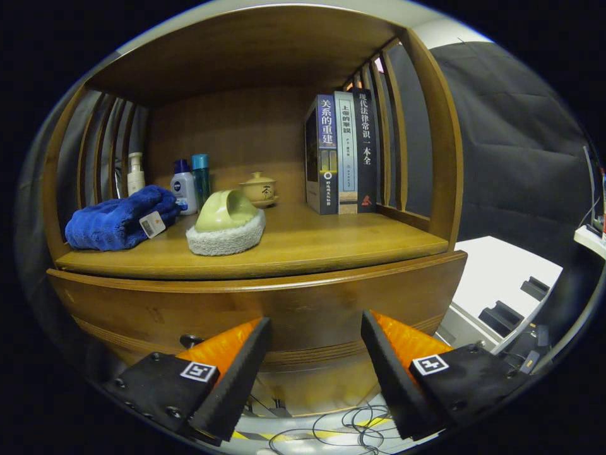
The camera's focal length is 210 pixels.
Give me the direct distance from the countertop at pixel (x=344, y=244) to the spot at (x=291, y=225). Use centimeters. 10.5cm.
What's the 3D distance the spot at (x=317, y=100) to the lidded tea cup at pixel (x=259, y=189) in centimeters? 24.2cm.
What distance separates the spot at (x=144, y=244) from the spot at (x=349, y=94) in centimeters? 43.6cm.
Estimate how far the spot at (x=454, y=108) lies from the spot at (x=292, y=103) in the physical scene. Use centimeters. 44.0cm.
